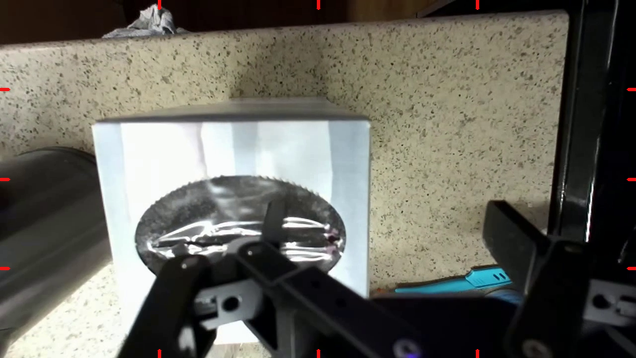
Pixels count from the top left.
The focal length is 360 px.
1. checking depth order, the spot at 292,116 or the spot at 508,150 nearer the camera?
the spot at 292,116
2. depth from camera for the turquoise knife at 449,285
around 18.5 inches
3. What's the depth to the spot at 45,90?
around 15.6 inches
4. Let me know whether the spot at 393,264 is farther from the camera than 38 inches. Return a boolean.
false
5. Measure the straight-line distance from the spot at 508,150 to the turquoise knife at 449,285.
around 7.2 inches
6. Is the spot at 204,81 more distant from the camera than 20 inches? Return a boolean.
false
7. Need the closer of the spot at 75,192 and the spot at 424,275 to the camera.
the spot at 75,192
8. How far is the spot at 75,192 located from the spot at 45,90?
around 4.9 inches
